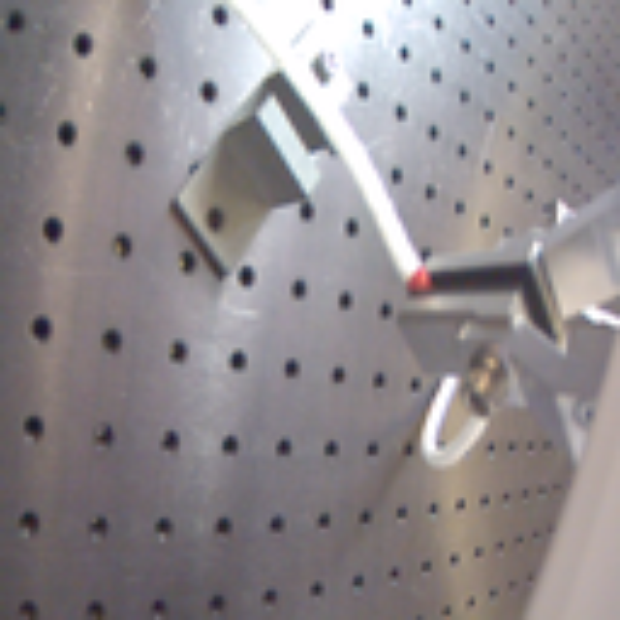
What's the straight distance from the spot at (147, 157) over to the spot at (389, 467)?
A: 22 cm
B: 16 cm
B
Tell me if the spot at (171, 404) is nearer to the camera than 10 cm.
A: Yes
B: No
B
From where this photo was taken, how far away is the spot at (65, 307)?
A: 16 cm
B: 32 cm
A
whether the spot at (365, 142) is farther from the viewer than the spot at (147, 157)
A: Yes
B: No
A
the spot at (404, 128) further than 50 cm from cam
A: No
B: Yes
A
So how far away from us is the spot at (389, 467) in this picture?
A: 24 cm
B: 12 cm
A
please estimate depth for the spot at (448, 201)
A: 9 cm
B: 13 cm
C: 19 cm
D: 26 cm
D
